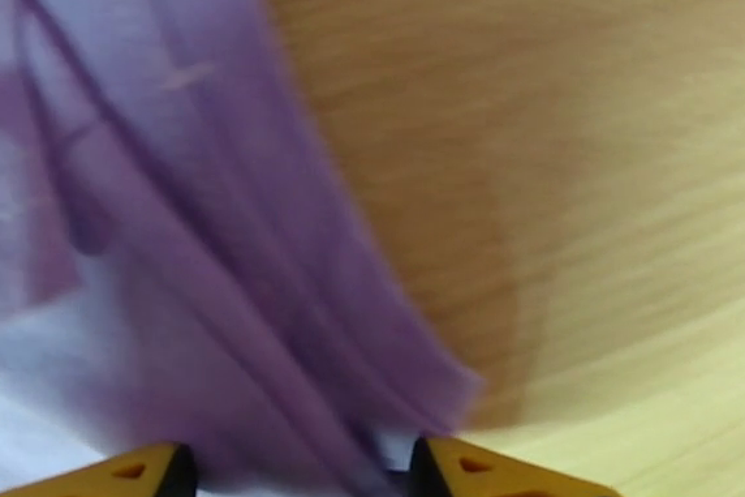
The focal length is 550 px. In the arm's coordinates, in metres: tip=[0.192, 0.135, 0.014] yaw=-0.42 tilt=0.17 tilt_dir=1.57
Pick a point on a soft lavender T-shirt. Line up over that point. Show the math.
Soft lavender T-shirt: pixel (61, 236)
Spot straight below the gripper: (306, 446)
Offset right in the picture ≈ -0.040 m
Offset up in the picture ≈ 0.042 m
Picture right, in the arm's axes = (cos(yaw), sin(yaw)) = (cos(-0.42), sin(-0.42)) = (0.913, -0.408)
Picture up, in the arm's axes = (-sin(yaw), cos(yaw)) = (0.408, 0.913)
Move = offset right × picture right + offset up × picture up = -0.040 × (0.913, -0.408) + 0.042 × (0.408, 0.913) = (-0.019, 0.055) m
Target = tip + move = (0.192, 0.135) + (-0.019, 0.055) = (0.173, 0.190) m
Distance to move = √((-0.019)² + 0.055²) = 0.058 m
Already lined up (within 0.02 m)? 0.058 ≥ 0.02, so no
